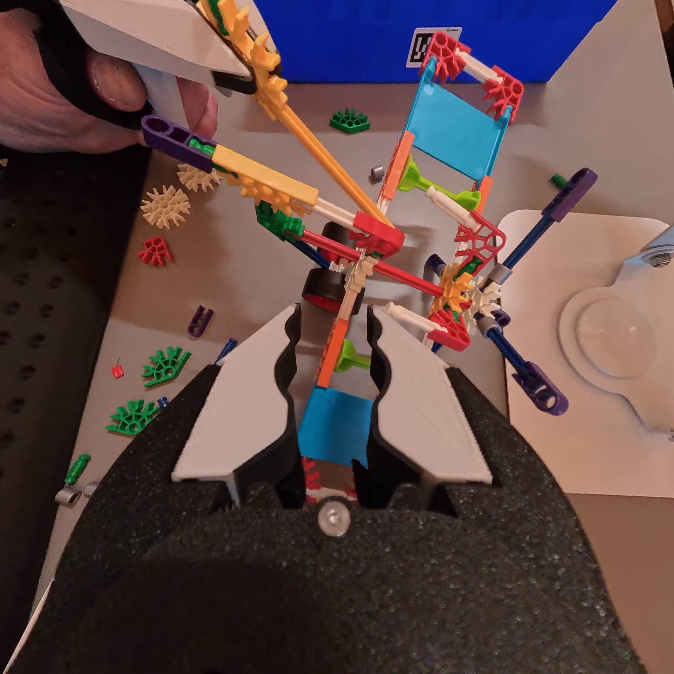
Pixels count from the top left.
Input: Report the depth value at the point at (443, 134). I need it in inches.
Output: approx. 6.3 inches
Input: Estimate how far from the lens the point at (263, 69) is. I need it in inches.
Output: approx. 4.1 inches
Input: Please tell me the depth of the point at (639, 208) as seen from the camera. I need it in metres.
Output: approx. 0.258 metres
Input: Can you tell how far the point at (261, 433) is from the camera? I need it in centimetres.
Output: approx. 7.1 centimetres
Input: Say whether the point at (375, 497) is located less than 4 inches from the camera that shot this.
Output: no
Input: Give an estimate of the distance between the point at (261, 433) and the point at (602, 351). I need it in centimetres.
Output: approx. 26.5 centimetres
